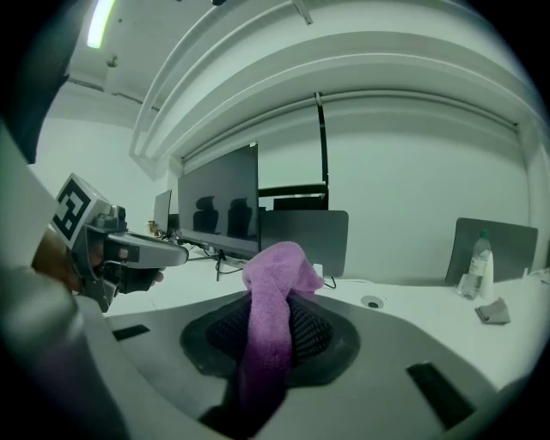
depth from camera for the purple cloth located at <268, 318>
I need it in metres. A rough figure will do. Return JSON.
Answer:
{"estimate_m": 0.07}
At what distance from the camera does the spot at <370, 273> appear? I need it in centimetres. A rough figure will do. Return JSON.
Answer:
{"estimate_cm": 57}
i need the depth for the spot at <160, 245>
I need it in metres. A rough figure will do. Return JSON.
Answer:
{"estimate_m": 0.13}
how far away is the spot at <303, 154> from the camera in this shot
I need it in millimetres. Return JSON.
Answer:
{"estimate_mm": 721}
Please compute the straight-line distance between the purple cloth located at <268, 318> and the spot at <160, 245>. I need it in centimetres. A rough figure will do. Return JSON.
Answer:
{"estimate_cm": 15}
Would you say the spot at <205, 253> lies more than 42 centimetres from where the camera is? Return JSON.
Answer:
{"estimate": true}
